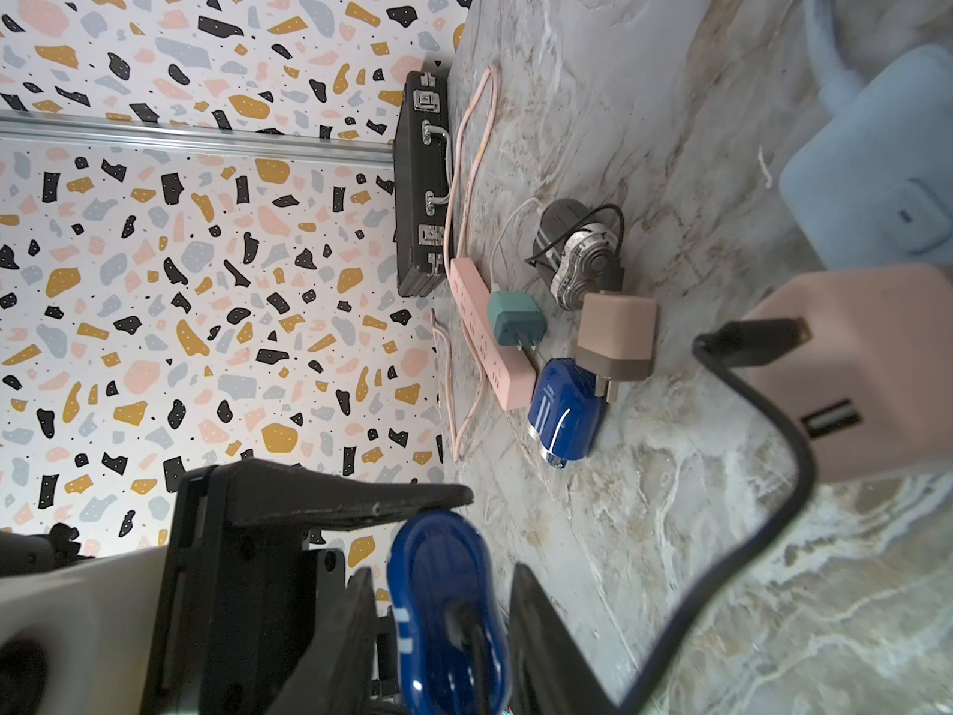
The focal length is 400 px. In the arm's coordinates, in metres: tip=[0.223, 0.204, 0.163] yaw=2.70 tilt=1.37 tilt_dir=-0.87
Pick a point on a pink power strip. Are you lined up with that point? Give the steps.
Pink power strip: pixel (508, 368)
Spot straight below the gripper: (444, 587)
Gap right in the picture ≈ -0.250 m (as if seen from straight overhead; perspective puts the point's pixel right of the landing spot)
Gap up in the picture ≈ 0.030 m
Picture right, in the arm's axes = (cos(yaw), sin(yaw)) = (cos(2.70), sin(2.70)) = (-0.904, 0.427)
Picture up, in the arm's axes = (-sin(yaw), cos(yaw)) = (-0.427, -0.904)
Move = gap right × picture right + gap up × picture up = -0.250 × (-0.904, 0.427) + 0.030 × (-0.427, -0.904) = (0.213, -0.134) m
Goal = tip + move = (0.223, 0.204) + (0.213, -0.134) = (0.436, 0.070) m
Length of the move = √(0.213² + (-0.134)²) = 0.252 m
Lined up (within 0.02 m)? 0.252 ≥ 0.02, so no
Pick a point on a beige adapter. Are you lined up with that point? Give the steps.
Beige adapter: pixel (901, 385)
Spot straight below the gripper: (444, 587)
Gap right in the picture ≈ 0.035 m
Gap up in the picture ≈ 0.048 m
Picture right, in the arm's axes = (cos(yaw), sin(yaw)) = (cos(2.70), sin(2.70)) = (-0.904, 0.427)
Picture up, in the arm's axes = (-sin(yaw), cos(yaw)) = (-0.427, -0.904)
Move = gap right × picture right + gap up × picture up = 0.035 × (-0.904, 0.427) + 0.048 × (-0.427, -0.904) = (-0.052, -0.028) m
Goal = tip + move = (0.223, 0.204) + (-0.052, -0.028) = (0.171, 0.176) m
Length of the move = √((-0.052)² + (-0.028)²) = 0.059 m
Lined up (within 0.02 m)? 0.059 ≥ 0.02, so no
